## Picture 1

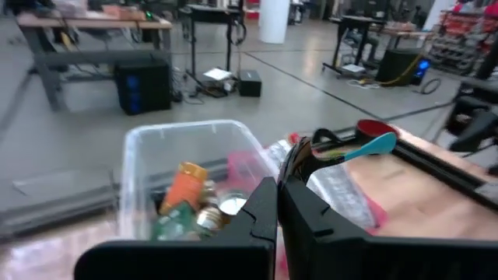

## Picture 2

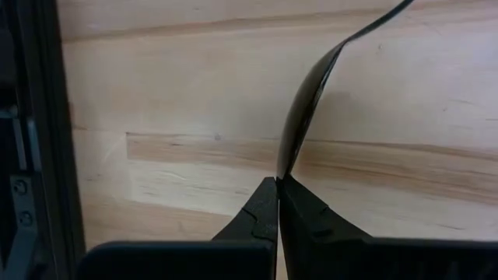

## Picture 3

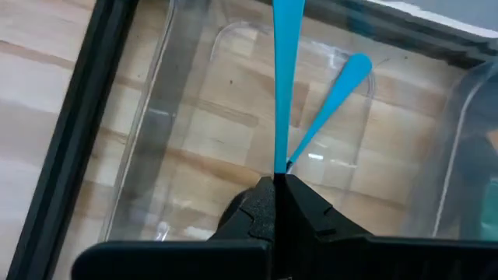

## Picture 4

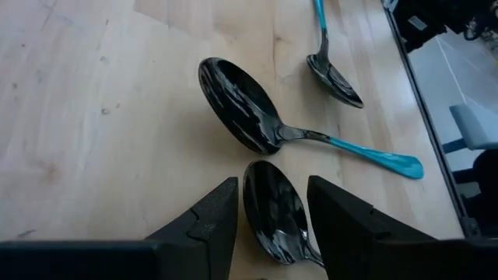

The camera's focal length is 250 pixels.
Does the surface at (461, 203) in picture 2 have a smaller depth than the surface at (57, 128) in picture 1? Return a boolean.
True
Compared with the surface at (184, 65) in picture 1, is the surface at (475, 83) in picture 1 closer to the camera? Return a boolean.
True
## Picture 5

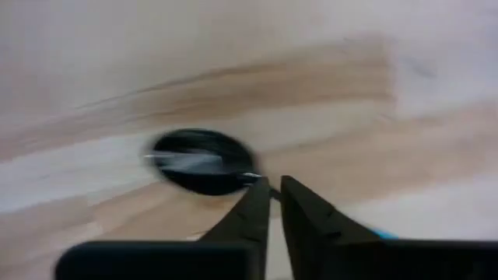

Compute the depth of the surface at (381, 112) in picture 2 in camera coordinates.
10 cm.
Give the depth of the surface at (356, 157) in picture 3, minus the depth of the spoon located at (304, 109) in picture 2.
10 cm.
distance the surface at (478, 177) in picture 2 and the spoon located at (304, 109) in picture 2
7 cm.
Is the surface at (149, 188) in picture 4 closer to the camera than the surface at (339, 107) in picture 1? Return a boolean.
True
